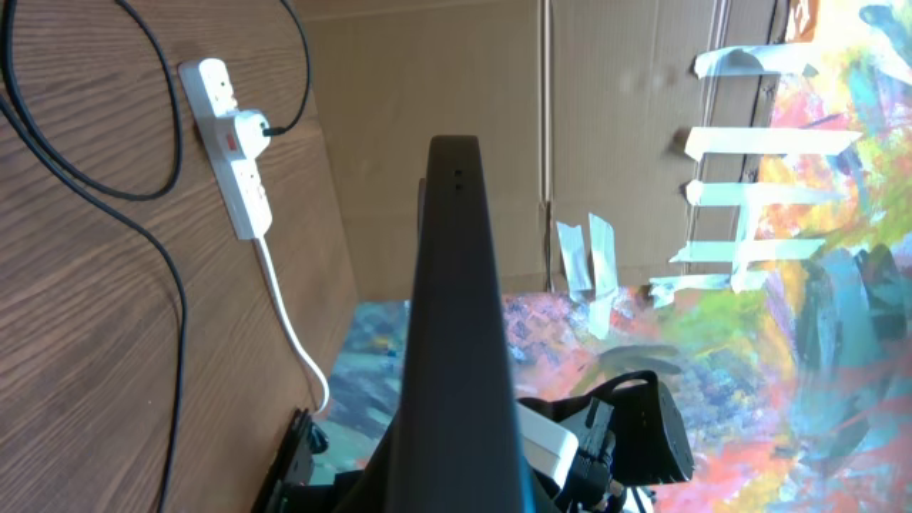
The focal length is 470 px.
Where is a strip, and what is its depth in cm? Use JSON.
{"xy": [743, 141], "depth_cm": 91.4}
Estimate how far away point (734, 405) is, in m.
1.232
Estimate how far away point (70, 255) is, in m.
0.339
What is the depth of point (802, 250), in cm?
101.9
